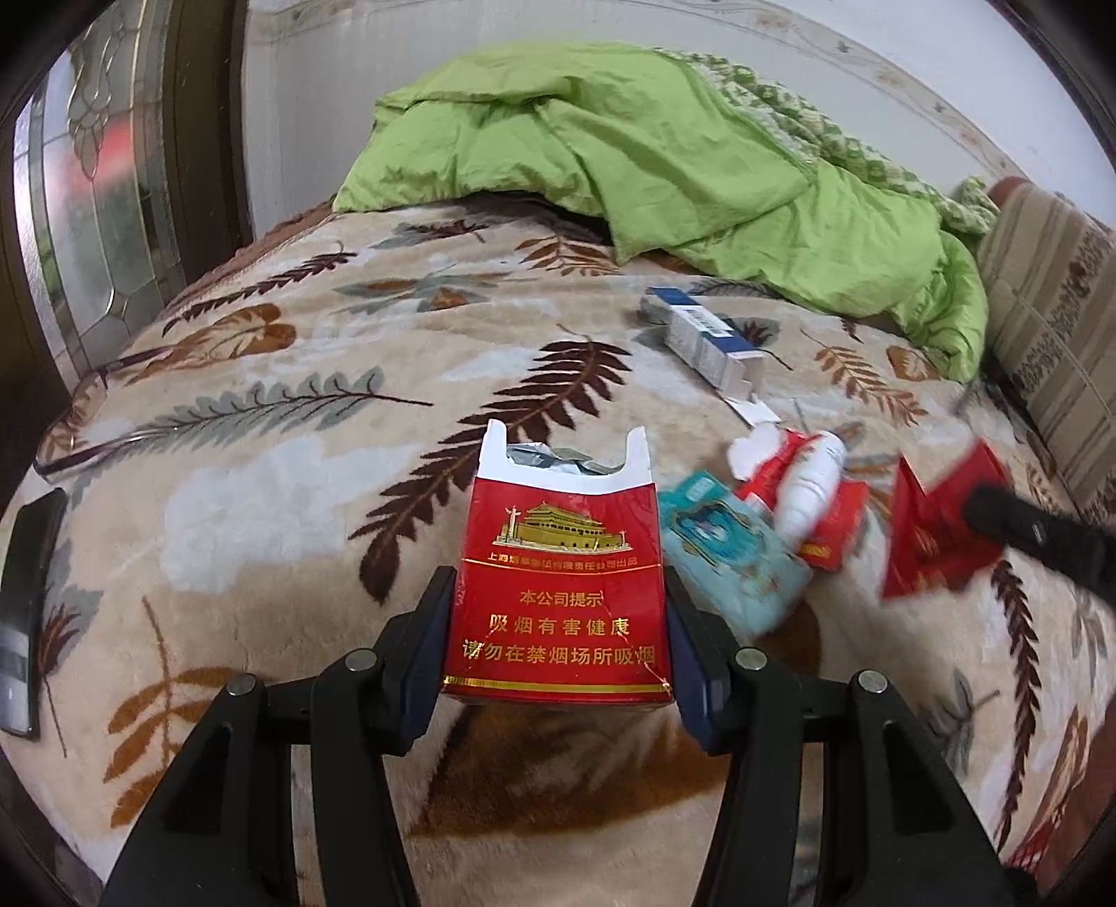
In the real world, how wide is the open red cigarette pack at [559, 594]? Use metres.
0.054 metres.
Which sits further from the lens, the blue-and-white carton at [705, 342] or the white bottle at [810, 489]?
The blue-and-white carton.
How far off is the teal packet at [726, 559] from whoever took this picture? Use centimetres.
15.9 centimetres.
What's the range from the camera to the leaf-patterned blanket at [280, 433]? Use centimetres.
20.2 centimetres.
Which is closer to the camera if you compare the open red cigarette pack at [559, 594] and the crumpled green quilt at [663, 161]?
The open red cigarette pack.
